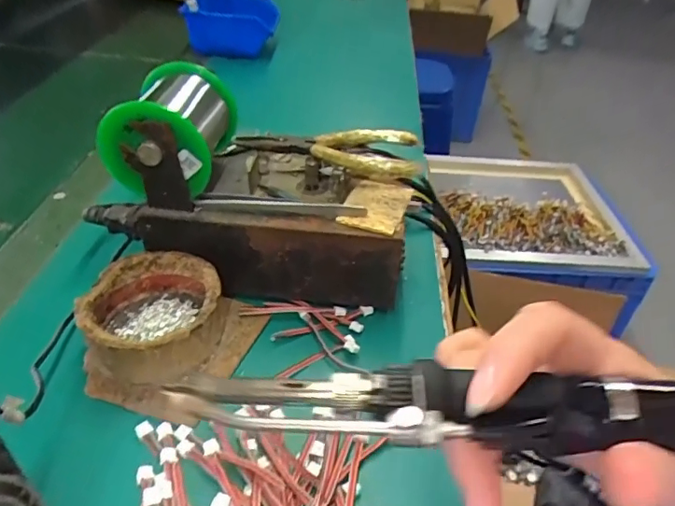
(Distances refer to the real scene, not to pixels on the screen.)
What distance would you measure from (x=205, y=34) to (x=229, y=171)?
50.8 cm

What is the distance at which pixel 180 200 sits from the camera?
0.35m

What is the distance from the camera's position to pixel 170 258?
1.173ft

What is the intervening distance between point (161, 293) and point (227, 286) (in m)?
0.05

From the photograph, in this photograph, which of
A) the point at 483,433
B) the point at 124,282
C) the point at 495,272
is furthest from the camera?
the point at 495,272

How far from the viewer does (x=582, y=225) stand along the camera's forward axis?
1133 millimetres

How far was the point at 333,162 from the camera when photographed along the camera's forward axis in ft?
1.18

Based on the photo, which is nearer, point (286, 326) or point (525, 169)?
point (286, 326)

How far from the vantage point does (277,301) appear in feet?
1.27

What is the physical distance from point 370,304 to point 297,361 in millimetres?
69

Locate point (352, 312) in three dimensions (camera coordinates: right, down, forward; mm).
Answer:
(11, 43, 378)

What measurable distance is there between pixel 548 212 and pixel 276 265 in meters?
0.97

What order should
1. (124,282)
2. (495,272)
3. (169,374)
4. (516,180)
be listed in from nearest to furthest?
(169,374), (124,282), (495,272), (516,180)

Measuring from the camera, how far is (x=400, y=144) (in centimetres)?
38.9

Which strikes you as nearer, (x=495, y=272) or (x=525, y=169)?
(x=495, y=272)

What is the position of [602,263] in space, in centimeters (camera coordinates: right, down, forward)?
(53.9, 2.2, 105.8)

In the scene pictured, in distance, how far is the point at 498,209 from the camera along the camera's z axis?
1164 mm

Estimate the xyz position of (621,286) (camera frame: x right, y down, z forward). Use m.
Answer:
(0.590, 0.069, 1.081)

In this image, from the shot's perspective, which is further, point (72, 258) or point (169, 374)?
point (72, 258)

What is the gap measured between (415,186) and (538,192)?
105.9 centimetres

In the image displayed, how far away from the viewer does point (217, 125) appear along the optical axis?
1.208 feet

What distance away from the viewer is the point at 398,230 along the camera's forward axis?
0.34 metres

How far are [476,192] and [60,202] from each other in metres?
1.00
